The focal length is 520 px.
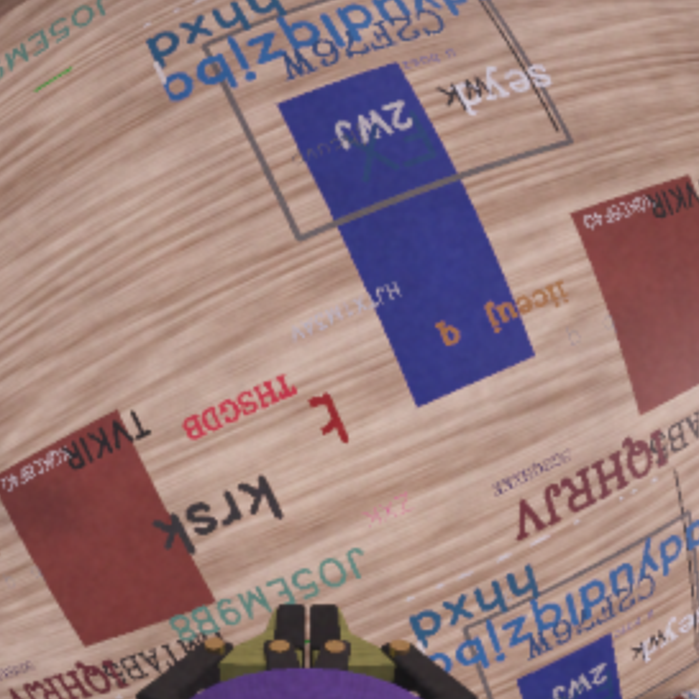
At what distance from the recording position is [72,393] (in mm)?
194

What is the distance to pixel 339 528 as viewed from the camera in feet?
0.659

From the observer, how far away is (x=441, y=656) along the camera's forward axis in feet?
0.670

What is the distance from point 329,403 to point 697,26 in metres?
0.284

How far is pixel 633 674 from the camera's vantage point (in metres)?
0.211

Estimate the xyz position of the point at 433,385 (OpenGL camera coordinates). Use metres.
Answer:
(0.033, -0.013, -0.202)

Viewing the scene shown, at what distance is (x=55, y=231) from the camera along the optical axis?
0.193 metres

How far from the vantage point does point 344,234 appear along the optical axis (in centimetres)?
19.9

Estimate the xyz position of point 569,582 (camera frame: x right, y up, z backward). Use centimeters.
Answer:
(10.2, -10.1, -20.7)

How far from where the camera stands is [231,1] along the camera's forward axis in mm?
195

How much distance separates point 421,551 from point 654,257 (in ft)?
0.543

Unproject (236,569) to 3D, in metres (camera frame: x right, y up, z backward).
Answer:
(-0.046, -0.090, -0.199)

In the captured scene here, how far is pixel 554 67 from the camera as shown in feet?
0.667

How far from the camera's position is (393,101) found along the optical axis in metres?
0.200
